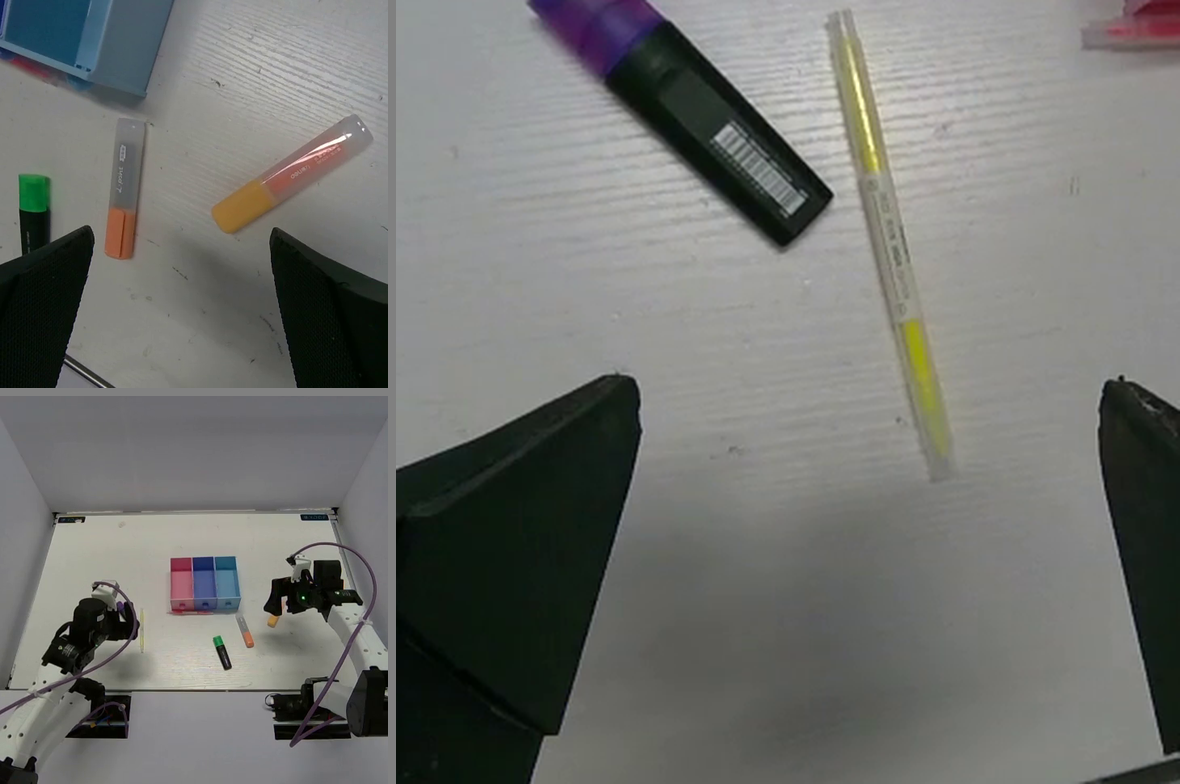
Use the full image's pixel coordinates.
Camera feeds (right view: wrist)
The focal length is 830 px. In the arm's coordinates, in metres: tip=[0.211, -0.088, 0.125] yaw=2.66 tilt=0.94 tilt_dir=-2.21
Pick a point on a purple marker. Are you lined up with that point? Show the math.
Purple marker: at (677, 98)
Spot straight below the gripper: (804, 371)
Error right in the image ≈ -0.039 m
Error up in the image ≈ 0.082 m
Image right, in the arm's axes = (cos(yaw), sin(yaw)) = (cos(2.66), sin(2.66)) = (-0.886, 0.463)
Image up, in the arm's axes = (-sin(yaw), cos(yaw)) = (-0.463, -0.886)
Move = error right × image right + error up × image up = -0.039 × (-0.886, 0.463) + 0.082 × (-0.463, -0.886) = (-0.003, -0.091) m
New position = tip + move = (0.211, -0.088) + (-0.003, -0.091) = (0.208, -0.179) m
Distance to move = √((-0.003)² + (-0.091)²) = 0.091 m
Lined up (within 0.02 m)? 0.091 ≥ 0.02, so no
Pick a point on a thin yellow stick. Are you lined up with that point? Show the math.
Thin yellow stick: at (889, 245)
Spot straight below the gripper: (804, 371)
Error right in the image ≈ 0.027 m
Error up in the image ≈ 0.041 m
Image right, in the arm's axes = (cos(yaw), sin(yaw)) = (cos(2.66), sin(2.66)) = (-0.886, 0.463)
Image up, in the arm's axes = (-sin(yaw), cos(yaw)) = (-0.463, -0.886)
Move = error right × image right + error up × image up = 0.027 × (-0.886, 0.463) + 0.041 × (-0.463, -0.886) = (-0.043, -0.024) m
New position = tip + move = (0.211, -0.088) + (-0.043, -0.024) = (0.168, -0.112) m
Distance to move = √((-0.043)² + (-0.024)²) = 0.049 m
Lined up (within 0.02 m)? 0.049 ≥ 0.02, so no
